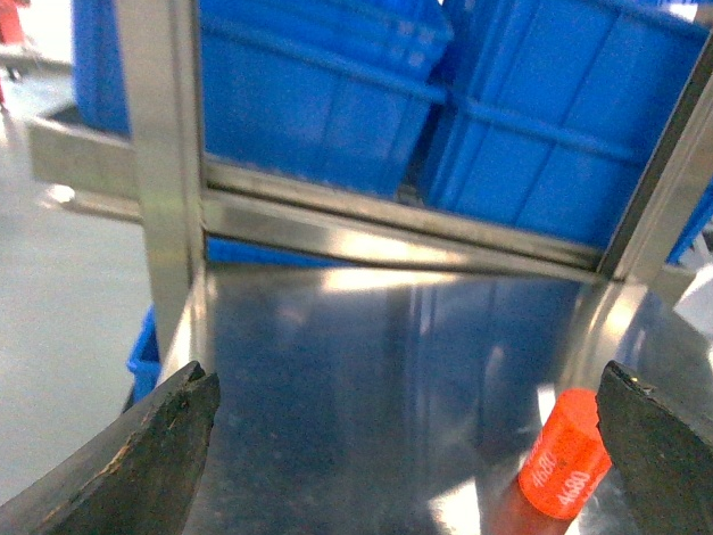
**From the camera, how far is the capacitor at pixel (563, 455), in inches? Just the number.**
11.5

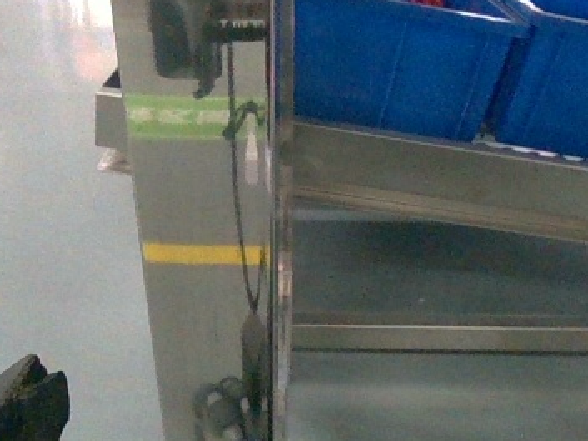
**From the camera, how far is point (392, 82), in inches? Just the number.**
32.9

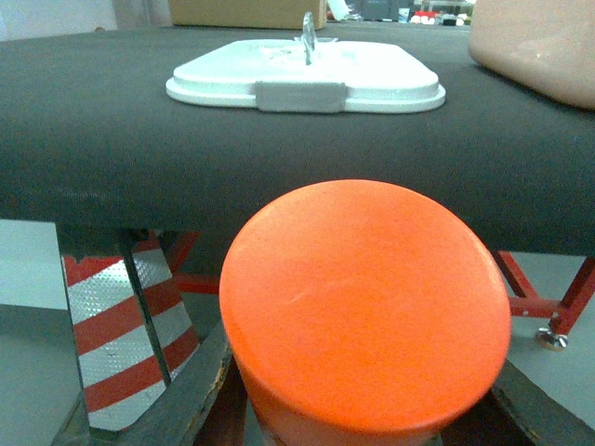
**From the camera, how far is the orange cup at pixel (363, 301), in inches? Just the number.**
2.3

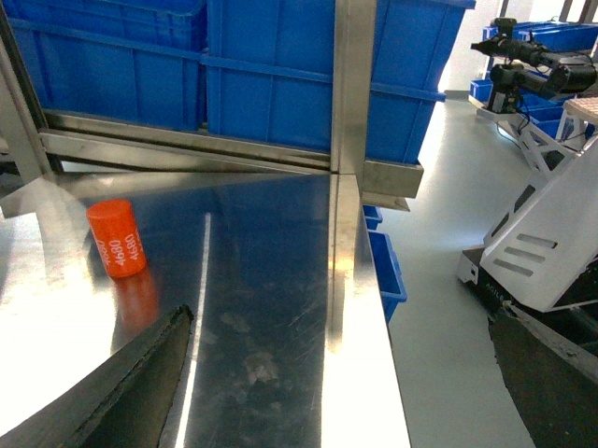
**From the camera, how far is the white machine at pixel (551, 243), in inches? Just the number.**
48.6

